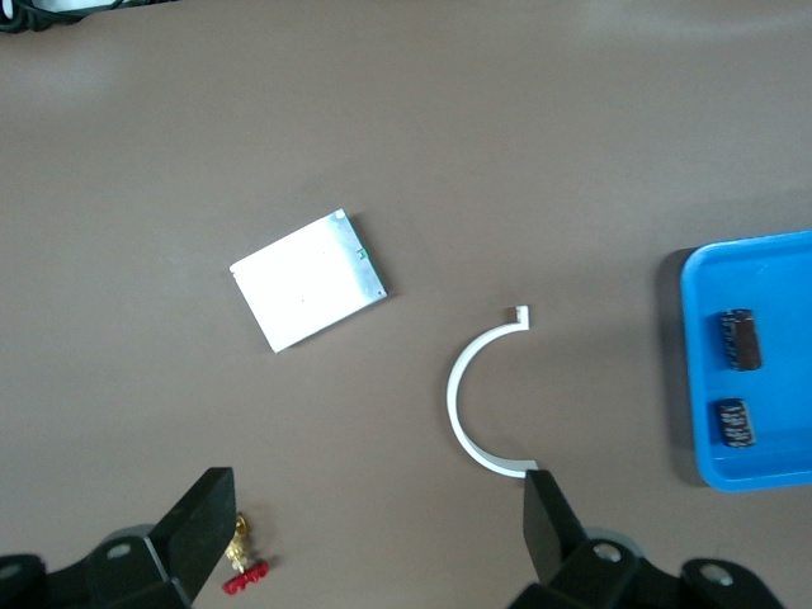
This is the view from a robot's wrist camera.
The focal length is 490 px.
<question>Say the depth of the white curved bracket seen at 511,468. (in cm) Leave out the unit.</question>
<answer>52.6</answer>
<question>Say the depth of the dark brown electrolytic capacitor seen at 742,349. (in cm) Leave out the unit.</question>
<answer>50.4</answer>
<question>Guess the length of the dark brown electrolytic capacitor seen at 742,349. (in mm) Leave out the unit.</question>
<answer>63</answer>
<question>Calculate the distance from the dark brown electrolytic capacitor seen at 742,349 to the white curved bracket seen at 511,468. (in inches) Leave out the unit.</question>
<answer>10.6</answer>
